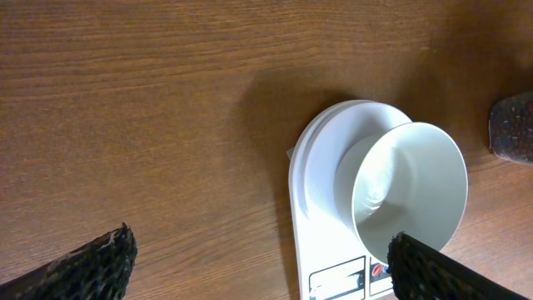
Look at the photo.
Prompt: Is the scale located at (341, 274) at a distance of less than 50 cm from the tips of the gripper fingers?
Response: Yes.

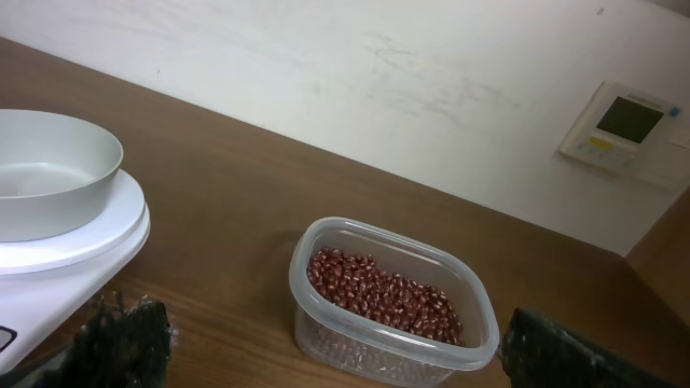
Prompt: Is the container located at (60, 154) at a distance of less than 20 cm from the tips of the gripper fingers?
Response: No.

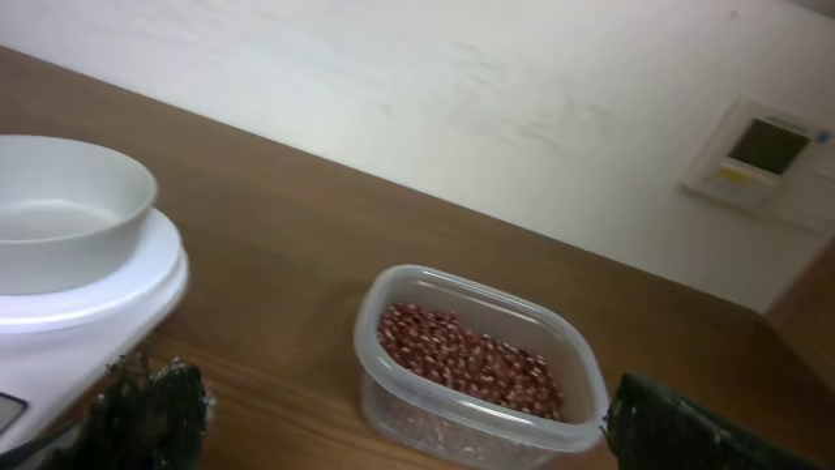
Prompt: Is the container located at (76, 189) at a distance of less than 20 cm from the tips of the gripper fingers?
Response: No.

